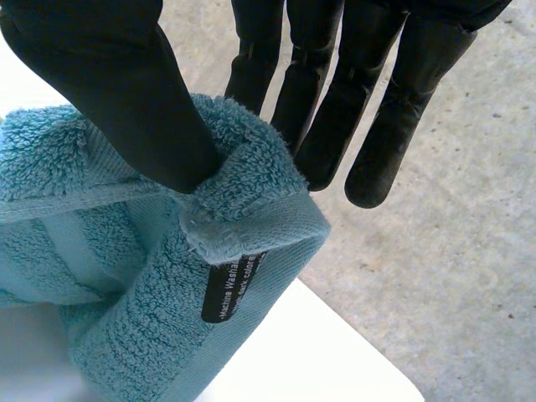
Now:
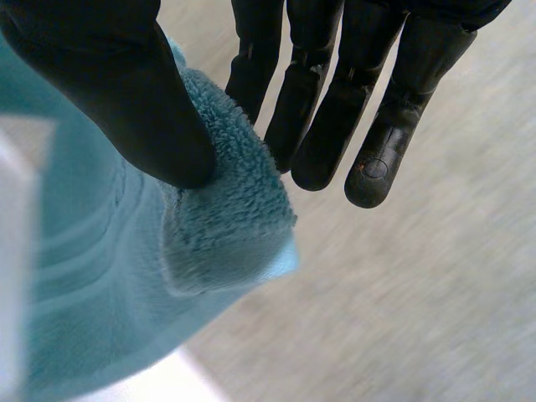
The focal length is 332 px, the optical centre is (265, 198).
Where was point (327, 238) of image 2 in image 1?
[447, 165]
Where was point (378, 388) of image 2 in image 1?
[523, 314]
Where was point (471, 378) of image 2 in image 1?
out of view
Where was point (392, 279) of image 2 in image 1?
[529, 198]
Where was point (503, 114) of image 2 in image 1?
out of view
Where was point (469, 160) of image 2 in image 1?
out of view
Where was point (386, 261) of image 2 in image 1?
[520, 180]
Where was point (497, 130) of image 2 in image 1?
out of view
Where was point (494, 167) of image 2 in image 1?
out of view
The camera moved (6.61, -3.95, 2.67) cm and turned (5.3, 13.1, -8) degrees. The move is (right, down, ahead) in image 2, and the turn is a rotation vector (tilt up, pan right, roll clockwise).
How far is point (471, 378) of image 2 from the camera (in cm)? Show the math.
In image 1: out of view, so can't triangulate
Estimated depth ≈ 57.5 cm
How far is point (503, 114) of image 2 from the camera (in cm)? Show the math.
In image 1: out of view, so can't triangulate
Estimated depth ≈ 58.4 cm
